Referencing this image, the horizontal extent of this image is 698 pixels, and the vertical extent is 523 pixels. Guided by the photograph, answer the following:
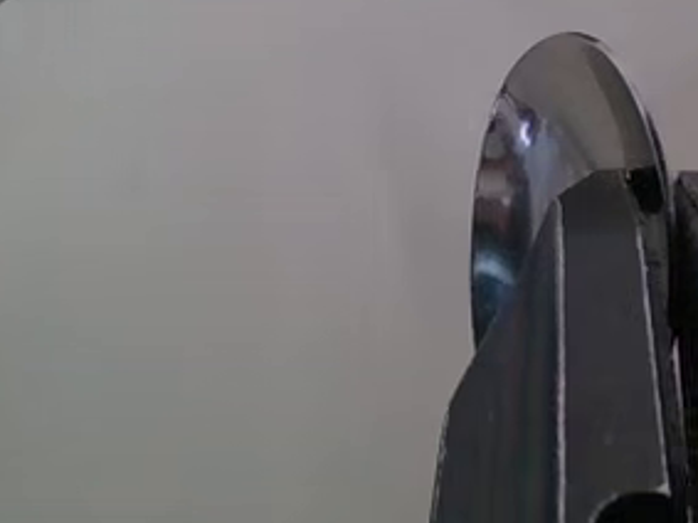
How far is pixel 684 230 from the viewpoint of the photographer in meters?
0.08

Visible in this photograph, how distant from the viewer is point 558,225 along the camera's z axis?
8.0 cm

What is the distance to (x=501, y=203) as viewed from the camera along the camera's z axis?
0.420 ft

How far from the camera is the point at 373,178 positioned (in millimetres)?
154

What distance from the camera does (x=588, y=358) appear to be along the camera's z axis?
6.6 cm

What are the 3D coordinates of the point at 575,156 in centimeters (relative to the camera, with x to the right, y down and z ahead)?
(2.5, -1.2, 10.6)

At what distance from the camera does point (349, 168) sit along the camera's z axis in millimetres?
157

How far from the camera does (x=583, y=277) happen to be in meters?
0.07

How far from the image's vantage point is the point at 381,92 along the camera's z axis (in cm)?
16.1

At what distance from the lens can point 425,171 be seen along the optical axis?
5.86 inches

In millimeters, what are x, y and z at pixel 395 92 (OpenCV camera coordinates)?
(8, -28, 159)

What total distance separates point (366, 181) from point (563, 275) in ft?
0.27

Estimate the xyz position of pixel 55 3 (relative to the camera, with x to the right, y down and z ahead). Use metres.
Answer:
(-0.066, -0.058, 0.224)
